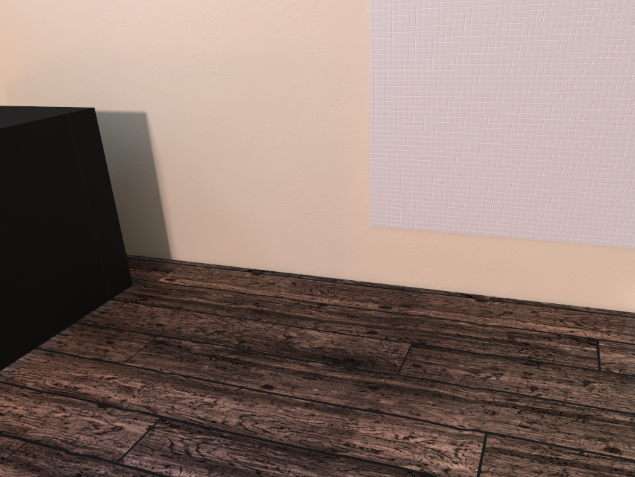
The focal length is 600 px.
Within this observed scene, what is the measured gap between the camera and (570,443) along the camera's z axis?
5.22 ft

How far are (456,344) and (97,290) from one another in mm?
1439

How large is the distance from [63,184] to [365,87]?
1168mm

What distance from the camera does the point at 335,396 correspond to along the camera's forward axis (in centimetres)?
183

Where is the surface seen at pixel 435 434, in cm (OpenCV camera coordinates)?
(33, 54, 165)

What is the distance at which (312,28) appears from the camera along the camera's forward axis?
2.28 metres

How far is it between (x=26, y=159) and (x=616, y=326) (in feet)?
7.05

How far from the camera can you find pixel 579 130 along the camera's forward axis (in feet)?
6.78

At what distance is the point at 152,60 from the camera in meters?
2.56

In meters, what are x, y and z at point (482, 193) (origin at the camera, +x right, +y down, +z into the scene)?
(0.62, -0.17, 2.27)

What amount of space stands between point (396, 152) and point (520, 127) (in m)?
0.46

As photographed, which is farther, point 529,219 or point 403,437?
point 529,219

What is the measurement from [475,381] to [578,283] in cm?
69

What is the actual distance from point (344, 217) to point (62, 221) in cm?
109

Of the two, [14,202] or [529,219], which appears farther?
[529,219]

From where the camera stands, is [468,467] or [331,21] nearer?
[468,467]

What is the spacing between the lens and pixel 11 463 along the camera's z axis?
63.4 inches

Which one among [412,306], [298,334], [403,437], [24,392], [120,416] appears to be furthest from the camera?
[412,306]

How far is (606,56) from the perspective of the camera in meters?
1.96

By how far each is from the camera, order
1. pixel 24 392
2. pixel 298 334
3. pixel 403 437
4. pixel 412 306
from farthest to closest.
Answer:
pixel 412 306 > pixel 298 334 > pixel 24 392 > pixel 403 437

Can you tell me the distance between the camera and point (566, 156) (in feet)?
6.93

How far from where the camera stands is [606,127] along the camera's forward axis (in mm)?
2034

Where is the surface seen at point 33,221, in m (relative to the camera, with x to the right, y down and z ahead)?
(-0.99, -0.06, 2.11)
